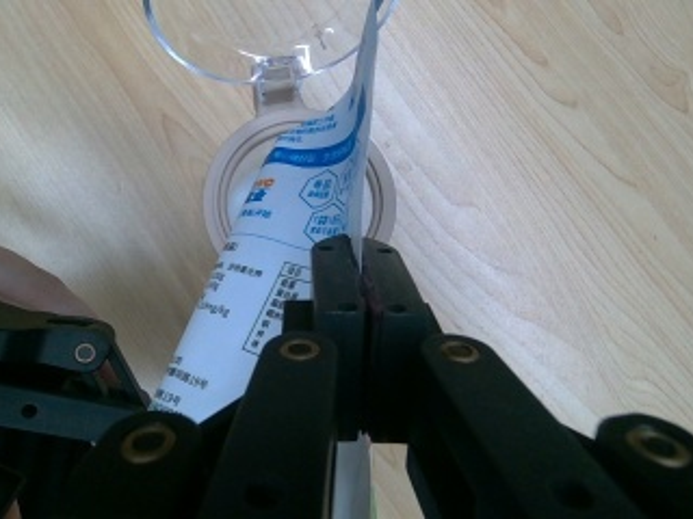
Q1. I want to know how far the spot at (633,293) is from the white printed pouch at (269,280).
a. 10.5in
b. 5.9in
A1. a

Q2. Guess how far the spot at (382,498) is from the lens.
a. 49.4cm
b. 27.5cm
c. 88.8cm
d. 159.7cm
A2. b

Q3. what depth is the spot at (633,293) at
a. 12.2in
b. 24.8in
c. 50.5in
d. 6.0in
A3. a

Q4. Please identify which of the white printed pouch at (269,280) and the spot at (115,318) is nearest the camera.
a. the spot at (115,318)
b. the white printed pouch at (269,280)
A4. b

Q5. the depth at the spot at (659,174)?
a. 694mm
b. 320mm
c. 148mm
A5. b

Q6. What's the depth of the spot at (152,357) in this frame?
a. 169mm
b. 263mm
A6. b

